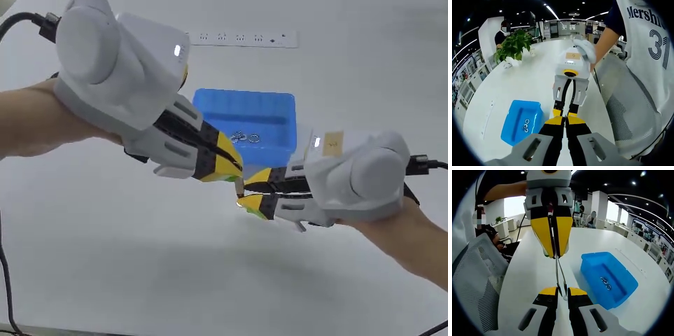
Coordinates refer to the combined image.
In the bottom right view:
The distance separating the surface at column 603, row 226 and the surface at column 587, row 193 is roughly 2.98 m.
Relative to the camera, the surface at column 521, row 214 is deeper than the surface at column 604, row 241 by 2.80 m.
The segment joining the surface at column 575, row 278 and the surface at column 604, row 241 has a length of 0.41 m.
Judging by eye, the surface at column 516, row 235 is 2.61 m from the camera.
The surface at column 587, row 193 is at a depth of 1.22 m.
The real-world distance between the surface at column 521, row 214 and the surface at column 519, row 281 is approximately 4.54 m.
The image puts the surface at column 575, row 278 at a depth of 0.20 m.
